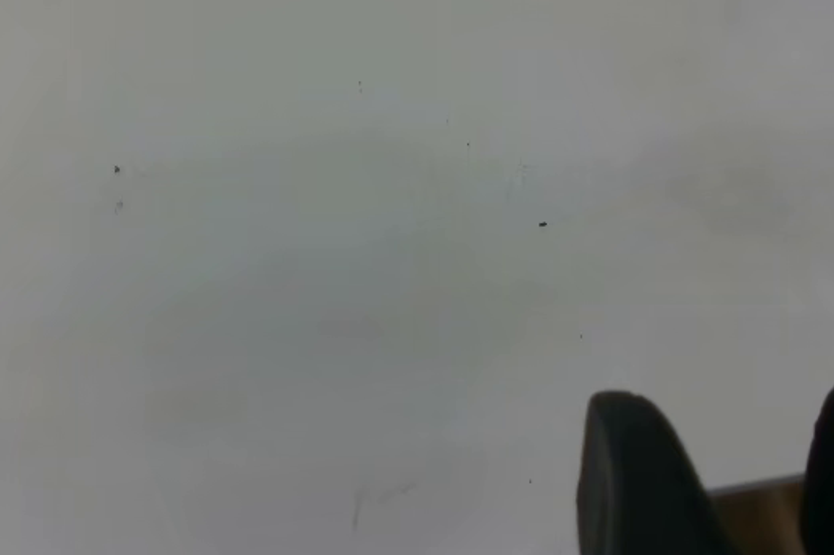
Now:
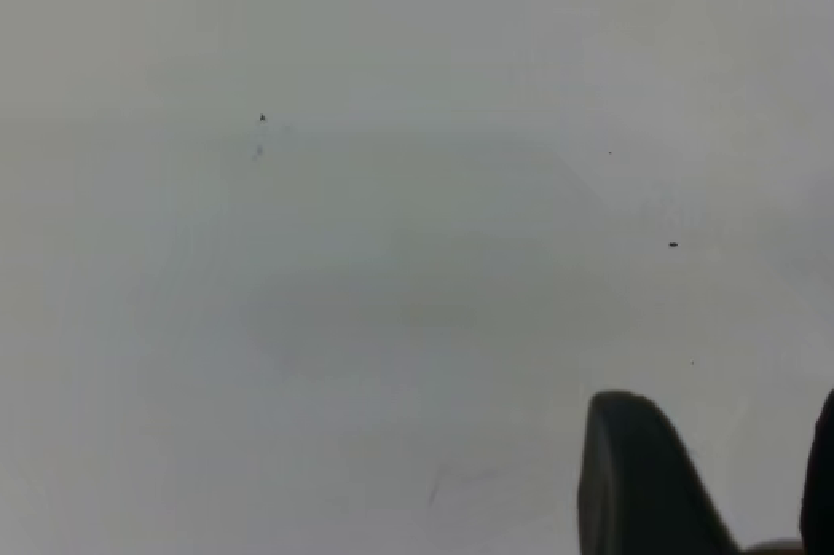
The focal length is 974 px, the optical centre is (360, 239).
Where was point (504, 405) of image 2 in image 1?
[411, 415]
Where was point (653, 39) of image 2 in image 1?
[488, 27]
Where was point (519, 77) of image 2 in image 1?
[367, 86]
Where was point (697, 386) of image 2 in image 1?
[590, 358]
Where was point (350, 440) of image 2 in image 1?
[264, 483]
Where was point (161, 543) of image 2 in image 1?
out of view
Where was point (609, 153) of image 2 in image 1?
[468, 146]
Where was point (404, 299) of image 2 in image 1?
[294, 328]
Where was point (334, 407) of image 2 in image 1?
[242, 453]
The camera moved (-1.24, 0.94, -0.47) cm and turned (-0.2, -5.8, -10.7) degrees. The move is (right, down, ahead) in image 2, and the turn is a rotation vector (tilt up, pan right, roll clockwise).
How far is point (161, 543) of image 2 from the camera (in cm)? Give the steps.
Same point in image 1: out of view, so can't triangulate
Estimated depth: about 42.0 cm
